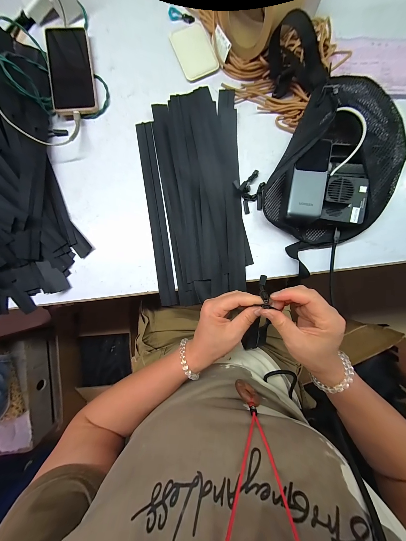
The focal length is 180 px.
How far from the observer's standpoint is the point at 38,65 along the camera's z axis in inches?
13.18

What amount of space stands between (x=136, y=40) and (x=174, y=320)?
58.9cm

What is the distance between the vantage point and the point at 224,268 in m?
0.326

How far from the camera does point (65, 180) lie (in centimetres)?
34.6

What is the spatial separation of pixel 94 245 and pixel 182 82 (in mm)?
359

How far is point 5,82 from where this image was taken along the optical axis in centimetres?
28.9

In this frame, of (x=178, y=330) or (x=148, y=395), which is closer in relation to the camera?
(x=148, y=395)

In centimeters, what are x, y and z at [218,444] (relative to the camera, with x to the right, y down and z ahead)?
(1.5, 17.2, 17.8)

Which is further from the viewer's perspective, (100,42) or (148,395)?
(100,42)

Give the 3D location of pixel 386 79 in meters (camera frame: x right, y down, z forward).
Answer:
(0.336, -0.349, 0.328)

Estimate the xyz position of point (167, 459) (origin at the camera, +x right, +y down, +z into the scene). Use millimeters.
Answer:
(-32, 170, 162)

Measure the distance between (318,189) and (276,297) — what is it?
0.198 metres

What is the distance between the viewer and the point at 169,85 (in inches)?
13.84

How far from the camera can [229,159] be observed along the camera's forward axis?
1.108 feet

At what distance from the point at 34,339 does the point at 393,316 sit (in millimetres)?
2243

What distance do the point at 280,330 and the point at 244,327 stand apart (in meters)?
0.045

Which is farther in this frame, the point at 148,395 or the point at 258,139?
the point at 258,139

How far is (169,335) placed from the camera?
1.415ft

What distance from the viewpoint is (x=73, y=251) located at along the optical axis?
1.111ft

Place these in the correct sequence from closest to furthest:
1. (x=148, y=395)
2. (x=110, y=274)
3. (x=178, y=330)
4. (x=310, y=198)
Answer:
(x=148, y=395), (x=310, y=198), (x=110, y=274), (x=178, y=330)

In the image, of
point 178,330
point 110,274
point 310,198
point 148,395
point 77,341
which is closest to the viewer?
point 148,395

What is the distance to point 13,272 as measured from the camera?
32.3 centimetres

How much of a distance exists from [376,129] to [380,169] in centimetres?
6.7
